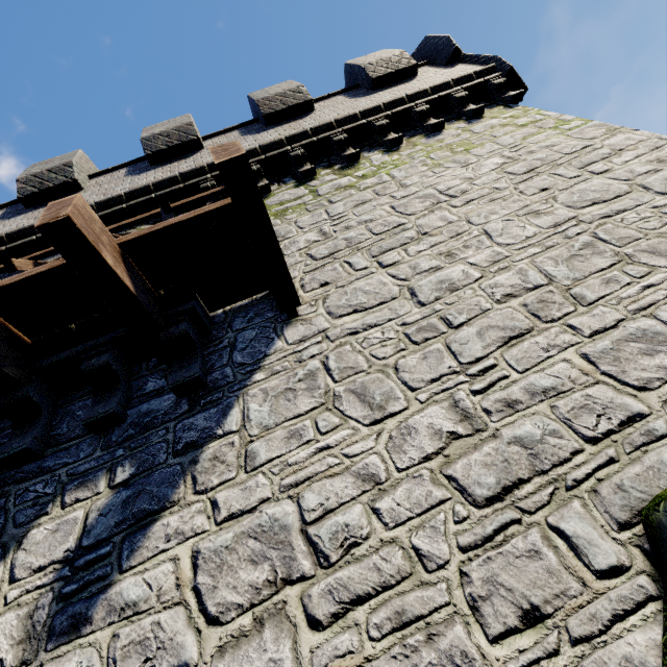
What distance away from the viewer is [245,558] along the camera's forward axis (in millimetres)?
2371

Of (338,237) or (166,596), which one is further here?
(338,237)

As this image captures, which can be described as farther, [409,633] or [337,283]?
[337,283]

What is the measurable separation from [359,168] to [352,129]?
1.36 meters

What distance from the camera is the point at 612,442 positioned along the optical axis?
2.40 metres

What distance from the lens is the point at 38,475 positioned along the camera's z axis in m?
3.21

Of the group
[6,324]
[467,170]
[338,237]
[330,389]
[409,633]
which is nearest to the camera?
[409,633]

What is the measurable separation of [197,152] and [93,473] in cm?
772

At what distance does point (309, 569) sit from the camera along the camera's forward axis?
225 cm

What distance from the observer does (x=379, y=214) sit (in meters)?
5.30

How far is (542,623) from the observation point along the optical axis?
6.08 feet

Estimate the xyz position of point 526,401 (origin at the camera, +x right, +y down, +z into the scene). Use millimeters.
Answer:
(1585, 560, 2734)

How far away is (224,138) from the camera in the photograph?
8.59 meters

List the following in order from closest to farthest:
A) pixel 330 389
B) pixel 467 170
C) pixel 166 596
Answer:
pixel 166 596, pixel 330 389, pixel 467 170

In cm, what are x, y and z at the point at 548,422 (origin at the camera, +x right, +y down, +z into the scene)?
(167, 69, 259)

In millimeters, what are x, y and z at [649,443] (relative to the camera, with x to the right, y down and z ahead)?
(2228, 775, 2350)

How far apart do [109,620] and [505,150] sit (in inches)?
309

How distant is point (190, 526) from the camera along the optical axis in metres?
2.60

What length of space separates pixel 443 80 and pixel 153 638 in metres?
10.5

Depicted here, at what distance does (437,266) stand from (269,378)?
2.44 m

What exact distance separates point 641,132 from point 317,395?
676 cm

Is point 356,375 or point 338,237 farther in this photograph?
point 338,237

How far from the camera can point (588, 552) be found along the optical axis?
79.4 inches
